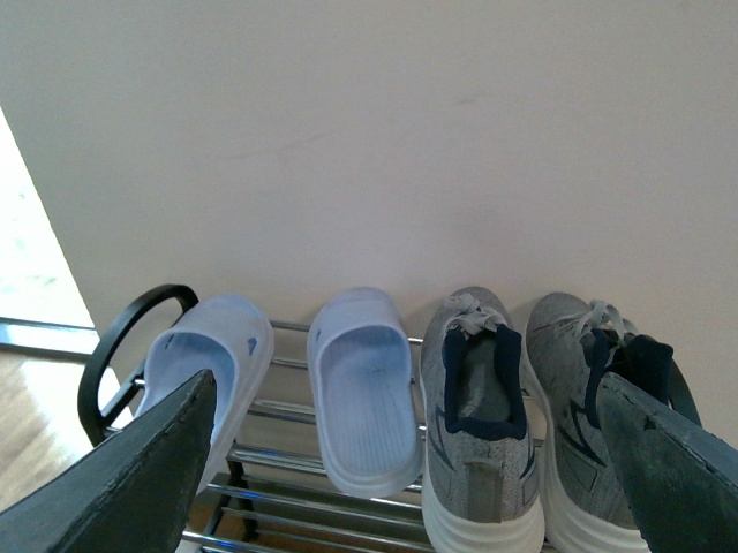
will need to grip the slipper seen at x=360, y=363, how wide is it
0.088 meters
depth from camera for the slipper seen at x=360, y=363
0.460 meters
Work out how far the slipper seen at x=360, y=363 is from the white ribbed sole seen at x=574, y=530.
0.232 meters
